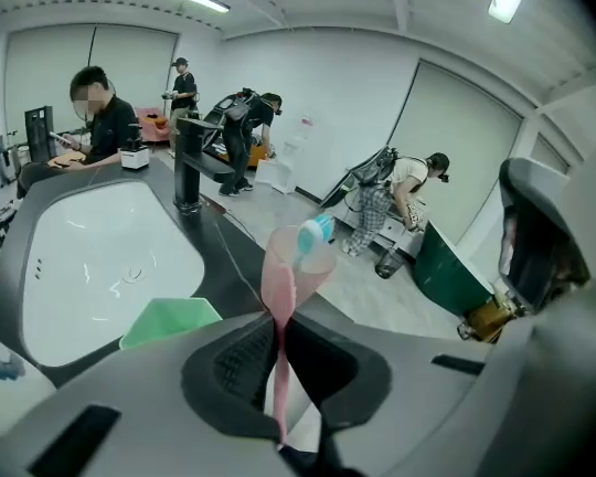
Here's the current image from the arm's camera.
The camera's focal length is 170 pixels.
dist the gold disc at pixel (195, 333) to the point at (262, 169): No gold disc in this image
